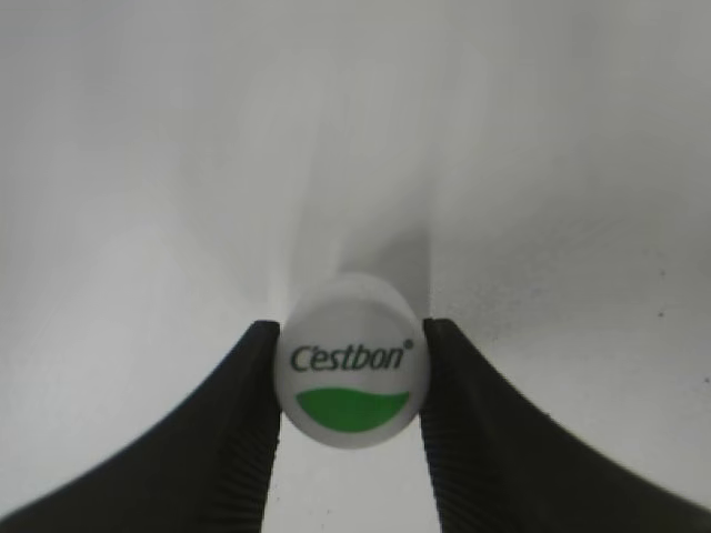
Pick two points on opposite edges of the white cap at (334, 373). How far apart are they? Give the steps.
True span ≈ 2.9 cm
Opposite edges: (282, 406), (419, 322)
Apparent span = √((419 - 282)² + (406 - 322)²) = 161 px
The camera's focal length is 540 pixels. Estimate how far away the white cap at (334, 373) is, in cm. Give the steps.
Distance = focal length × true span / apparent span = 540 × 2.9 / 161 = 9.7 cm
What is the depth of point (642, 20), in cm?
9.8
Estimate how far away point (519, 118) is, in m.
0.106
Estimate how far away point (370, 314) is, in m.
0.095
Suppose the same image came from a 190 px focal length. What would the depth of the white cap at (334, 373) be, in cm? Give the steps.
Distance = focal length × true span / apparent span = 190 × 2.9 / 161 = 3.4 cm
